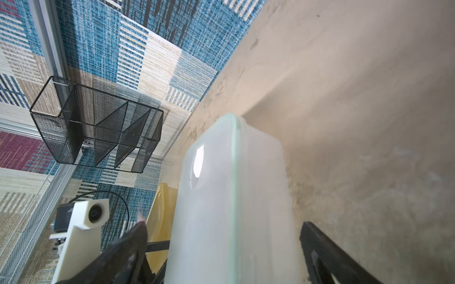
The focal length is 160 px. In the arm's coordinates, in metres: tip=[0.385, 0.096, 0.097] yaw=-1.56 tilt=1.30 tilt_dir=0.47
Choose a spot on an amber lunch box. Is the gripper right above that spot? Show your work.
Amber lunch box: at (160, 215)
Where the gripper would land: (312, 238)
Error right in the image ≈ -0.246 m
Error up in the image ≈ 0.043 m
Image right, in the arm's axes = (cos(yaw), sin(yaw)) = (cos(-1.56), sin(-1.56)) = (0.011, -1.000)
Image up, in the arm's axes = (-sin(yaw), cos(yaw)) = (1.000, 0.011)
Move = error right × image right + error up × image up = -0.246 × (0.011, -1.000) + 0.043 × (1.000, 0.011) = (0.040, 0.246) m
New position = tip + move = (0.385, 0.096) + (0.040, 0.246) = (0.425, 0.342) m
Length of the move = √(0.040² + 0.246²) = 0.249 m
Lined up (within 0.02 m)? 0.249 ≥ 0.02, so no
